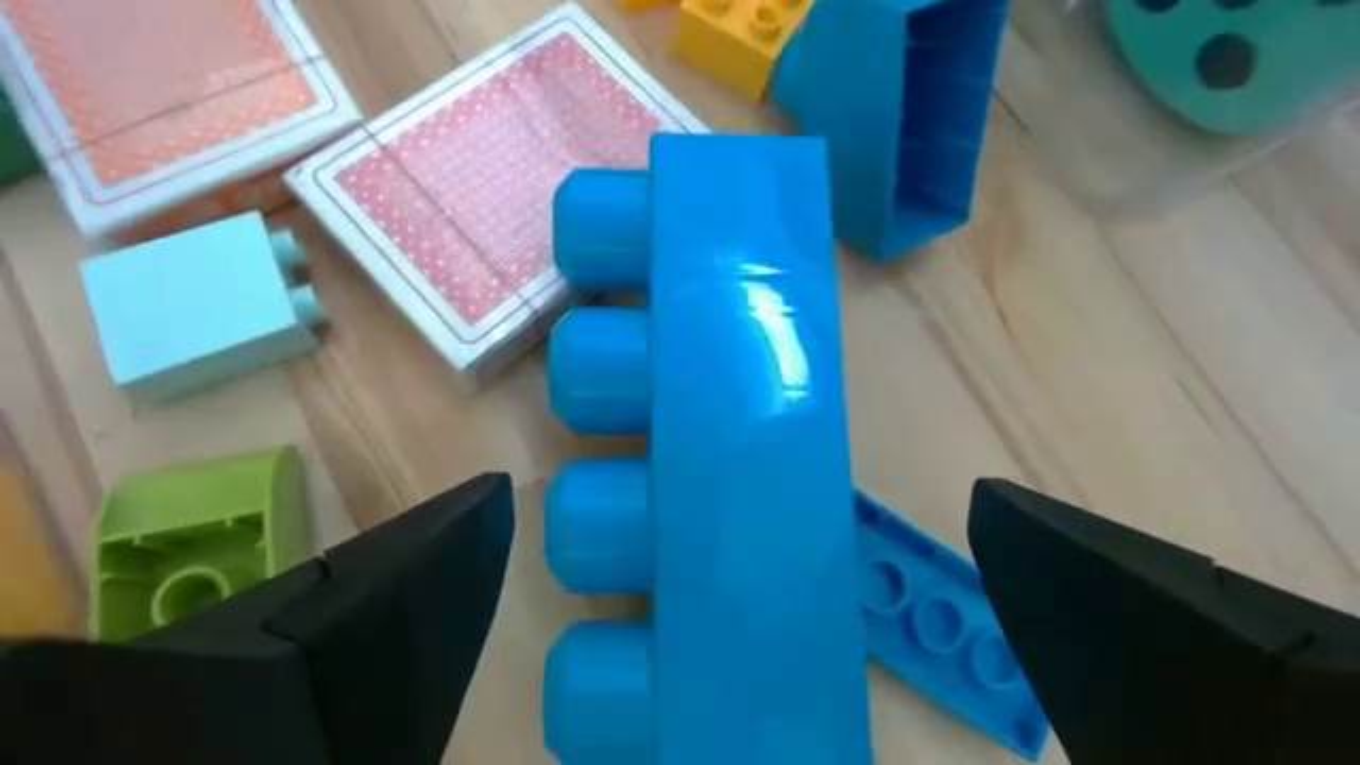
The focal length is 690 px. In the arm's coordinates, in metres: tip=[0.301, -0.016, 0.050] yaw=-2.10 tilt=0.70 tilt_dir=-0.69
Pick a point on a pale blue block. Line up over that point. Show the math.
Pale blue block: pixel (205, 309)
Spot straight below the gripper: (721, 522)
Error right in the picture: about -0.113 m
Error up in the picture: about 0.049 m
Picture right, in the arm's axes = (cos(yaw), sin(yaw)) = (cos(-2.10), sin(-2.10)) = (-0.505, -0.863)
Picture up, in the arm's axes = (-sin(yaw), cos(yaw)) = (0.863, -0.505)
Move = error right * picture right + error up * picture up = -0.113 * (-0.505, -0.863) + 0.049 * (0.863, -0.505) = (0.099, 0.073) m
Goal = tip + move = (0.301, -0.016) + (0.099, 0.073) = (0.400, 0.057) m
Length of the move = sqrt(0.099^2 + 0.073^2) = 0.123 m
Lined up before moving (within 0.02 m)? 0.123 >= 0.02, so no
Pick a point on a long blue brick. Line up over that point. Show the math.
Long blue brick: pixel (734, 406)
Spot straight below the gripper: (721, 522)
Error right in the picture: about 0.002 m
Error up in the picture: about 0.022 m
Picture right, in the arm's axes = (cos(yaw), sin(yaw)) = (cos(-2.10), sin(-2.10)) = (-0.505, -0.863)
Picture up, in the arm's axes = (-sin(yaw), cos(yaw)) = (0.863, -0.505)
Move = error right * picture right + error up * picture up = 0.002 * (-0.505, -0.863) + 0.022 * (0.863, -0.505) = (0.018, -0.013) m
Goal = tip + move = (0.301, -0.016) + (0.018, -0.013) = (0.319, -0.029) m
Length of the move = sqrt(0.018^2 + (-0.013)^2) = 0.022 m
Lined up before moving (within 0.02 m)? 0.022 >= 0.02, so no
